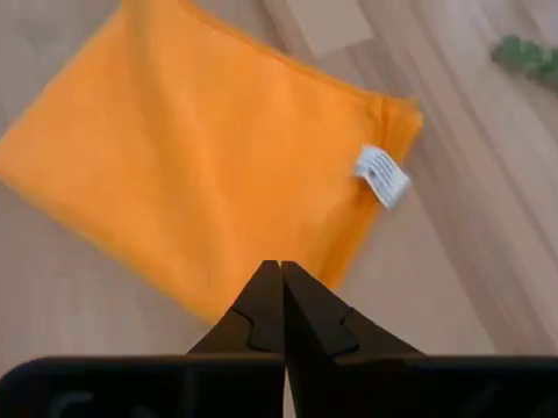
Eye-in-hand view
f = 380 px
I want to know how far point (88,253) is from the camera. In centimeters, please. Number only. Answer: 19.0
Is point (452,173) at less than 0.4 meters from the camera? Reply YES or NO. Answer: YES
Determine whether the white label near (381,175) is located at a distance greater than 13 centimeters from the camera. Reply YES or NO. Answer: YES
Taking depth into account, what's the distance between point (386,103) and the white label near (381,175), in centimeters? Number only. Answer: 4.6
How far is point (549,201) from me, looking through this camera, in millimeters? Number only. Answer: 209
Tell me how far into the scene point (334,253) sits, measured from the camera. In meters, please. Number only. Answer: 0.195
